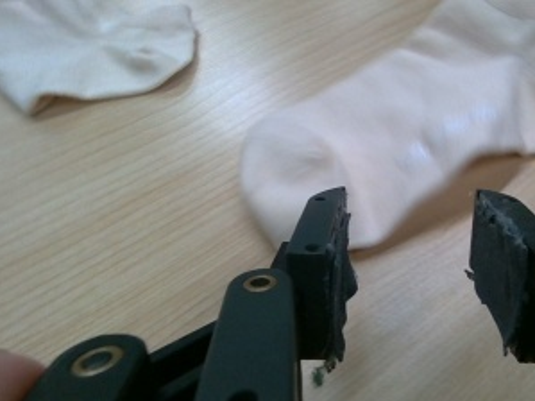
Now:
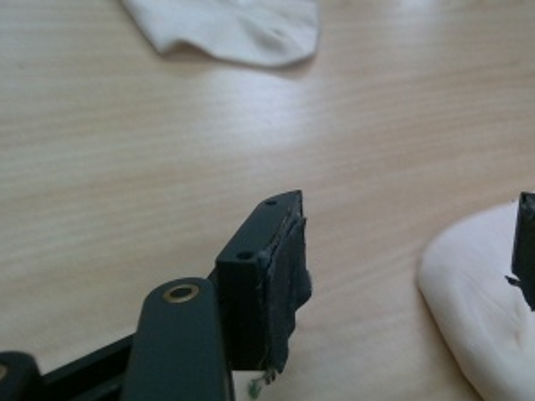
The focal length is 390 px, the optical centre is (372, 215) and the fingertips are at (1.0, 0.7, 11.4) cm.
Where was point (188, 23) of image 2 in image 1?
[48, 72]
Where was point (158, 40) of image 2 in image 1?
[20, 101]
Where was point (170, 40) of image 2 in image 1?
[33, 97]
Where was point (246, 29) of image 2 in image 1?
[113, 58]
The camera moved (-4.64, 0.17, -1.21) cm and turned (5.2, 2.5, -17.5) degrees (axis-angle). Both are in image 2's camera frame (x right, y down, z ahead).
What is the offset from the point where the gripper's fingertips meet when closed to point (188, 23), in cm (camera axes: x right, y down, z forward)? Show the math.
In image 1: (48, 72)
Lens distortion: small
Without the rotation = (48, 72) rotated by (-5.2, -2.5, 17.5) degrees = (86, 15)
Disparity in x = 86 − 188 = -102 px
Pixels from centre = 86 − 372 = -286 px
Depth = (focal length × move right − pixels from centre × move ahead) / disparity = (390 × (-4.64) − (-286) × (-1.21)) / (-102) = (-1809.6 − 346.06) / (-102) = -2155.66 / (-102) = 21.1 cm
Right of the camera = (x − centre x) × depth / focal length = (188 − 372) × 21.1 / 390 = -10.0 cm
Down from the camera = (y − centre y) × depth / focal length = (23 − 215) × 21.1 / 390 = -10.4 cm
Offset = (right, down, depth) − fingertips = (-10.0, -10.4, 21.1) − (1.0, 0.7, 11.4) = (-11.0, -11.1, 9.7) cm
Between the fingers? no
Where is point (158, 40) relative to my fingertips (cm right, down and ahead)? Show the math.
In image 1: (20, 101)
Lens distortion: small
Without the rotation = (20, 101) rotated by (-5.2, -2.5, 17.5) degrees = (47, 32)
Disparity in x = 47 − 158 = -111 px
Pixels from centre = 47 − 372 = -325 px
Depth = (focal length × move right − pixels from centre × move ahead) / disparity = (390 × (-4.64) − (-325) × (-1.21)) / (-111) = (-1809.6 − 393.25) / (-111) = -2202.85 / (-111) = 19.8 cm
Right of the camera ≈ -11.0 cm
Down from the camera ≈ -9.0 cm
Offset = (right, down, depth) − fingertips = (-11.0, -9.0, 19.8) − (1.0, 0.7, 11.4) = (-12.0, -9.7, 8.4) cm
Between the fingers? no
